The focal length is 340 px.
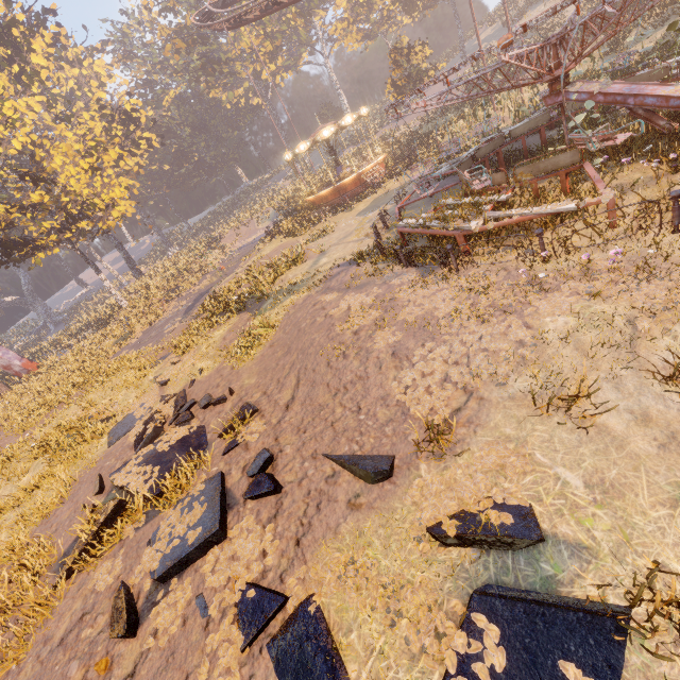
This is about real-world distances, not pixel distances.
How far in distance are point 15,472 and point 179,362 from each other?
649cm

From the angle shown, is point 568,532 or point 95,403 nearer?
point 568,532

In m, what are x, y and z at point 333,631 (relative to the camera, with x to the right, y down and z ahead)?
(-0.08, 3.32, 3.87)

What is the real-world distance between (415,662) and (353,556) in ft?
4.16

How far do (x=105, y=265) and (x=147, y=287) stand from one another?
3895 centimetres

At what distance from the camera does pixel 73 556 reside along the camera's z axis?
22.3 feet

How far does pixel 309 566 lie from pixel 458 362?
401 cm

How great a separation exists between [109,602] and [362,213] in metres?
19.9

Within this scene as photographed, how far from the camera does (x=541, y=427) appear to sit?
4.65 meters

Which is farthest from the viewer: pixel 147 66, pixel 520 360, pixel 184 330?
pixel 147 66

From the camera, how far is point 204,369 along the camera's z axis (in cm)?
1218

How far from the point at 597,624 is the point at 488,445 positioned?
6.76 ft

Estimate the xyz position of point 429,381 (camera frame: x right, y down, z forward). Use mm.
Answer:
(1644, 769, 6227)

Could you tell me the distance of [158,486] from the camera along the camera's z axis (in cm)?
756

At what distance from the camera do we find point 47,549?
7.59m

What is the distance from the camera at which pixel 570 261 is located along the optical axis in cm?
673

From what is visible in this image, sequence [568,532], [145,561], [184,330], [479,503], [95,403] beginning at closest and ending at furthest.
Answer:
1. [568,532]
2. [479,503]
3. [145,561]
4. [95,403]
5. [184,330]

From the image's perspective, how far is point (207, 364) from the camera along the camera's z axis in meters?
12.6

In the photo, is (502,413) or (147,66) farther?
(147,66)

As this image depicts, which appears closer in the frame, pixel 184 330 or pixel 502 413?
pixel 502 413

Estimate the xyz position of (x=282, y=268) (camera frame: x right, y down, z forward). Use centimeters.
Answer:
(-316, -392, 1858)

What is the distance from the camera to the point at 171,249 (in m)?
68.6

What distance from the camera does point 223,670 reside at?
4.08m
